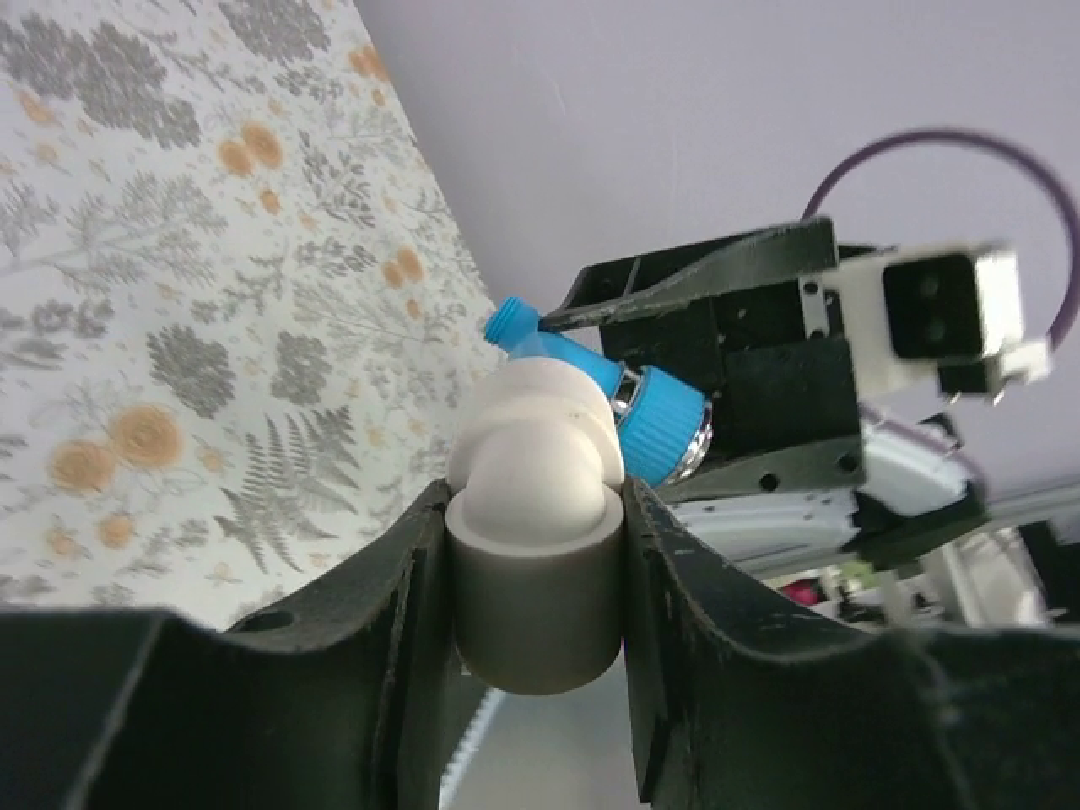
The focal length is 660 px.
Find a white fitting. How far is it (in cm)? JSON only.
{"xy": [534, 515], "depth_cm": 11.3}
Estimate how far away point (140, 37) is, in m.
0.470
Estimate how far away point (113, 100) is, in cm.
43.3
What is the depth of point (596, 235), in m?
0.812
